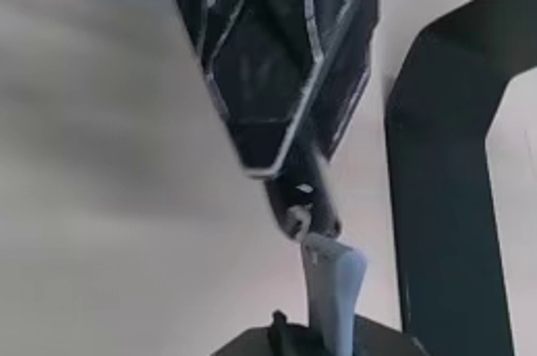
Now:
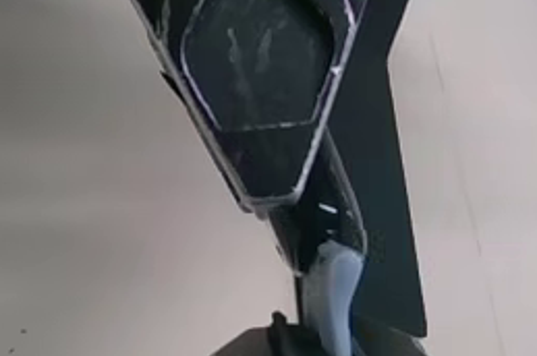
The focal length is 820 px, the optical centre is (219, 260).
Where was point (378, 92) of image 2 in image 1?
[475, 173]
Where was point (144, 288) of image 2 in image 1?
hidden
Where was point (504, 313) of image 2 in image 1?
out of view
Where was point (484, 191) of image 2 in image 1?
out of view
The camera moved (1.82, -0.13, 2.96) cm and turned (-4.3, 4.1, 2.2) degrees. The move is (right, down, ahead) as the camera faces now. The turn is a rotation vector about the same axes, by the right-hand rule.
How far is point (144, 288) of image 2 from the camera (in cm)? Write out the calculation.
Match in image 1: hidden, so can't triangulate
Depth by eye ≈ 18.1 cm
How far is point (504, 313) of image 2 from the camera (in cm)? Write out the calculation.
Match in image 1: out of view, so can't triangulate
Depth by eye ≈ 28.6 cm
